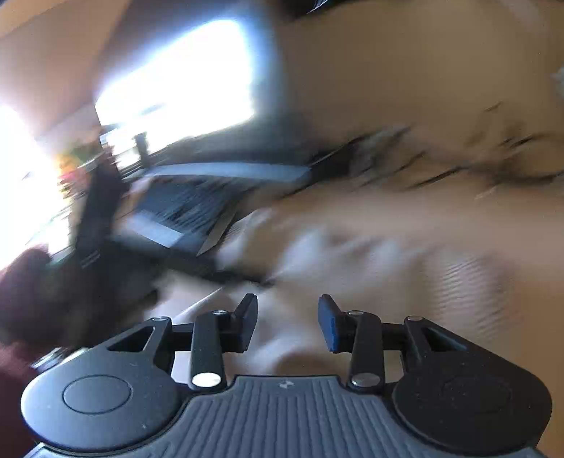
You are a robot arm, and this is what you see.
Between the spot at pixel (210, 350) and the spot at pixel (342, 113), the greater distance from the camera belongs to the spot at pixel (342, 113).
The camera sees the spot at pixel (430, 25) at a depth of 24.3 centimetres.
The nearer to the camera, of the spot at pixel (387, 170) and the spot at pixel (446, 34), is the spot at pixel (446, 34).
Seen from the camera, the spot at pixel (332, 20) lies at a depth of 32.7 centimetres.
